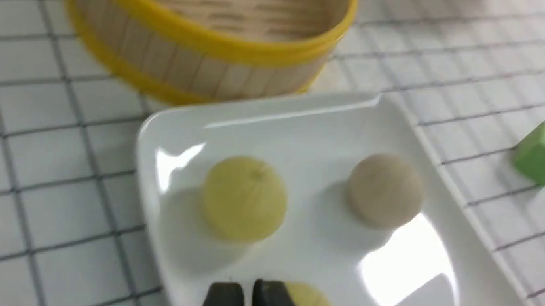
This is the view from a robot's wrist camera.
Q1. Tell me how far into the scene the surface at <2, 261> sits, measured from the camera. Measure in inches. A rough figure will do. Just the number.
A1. 12

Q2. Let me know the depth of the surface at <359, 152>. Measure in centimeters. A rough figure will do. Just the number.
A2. 46

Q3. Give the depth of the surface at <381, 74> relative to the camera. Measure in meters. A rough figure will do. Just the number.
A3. 0.56

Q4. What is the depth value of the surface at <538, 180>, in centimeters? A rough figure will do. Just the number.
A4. 54

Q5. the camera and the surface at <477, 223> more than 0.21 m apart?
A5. yes

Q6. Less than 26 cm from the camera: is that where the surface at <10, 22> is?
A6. no

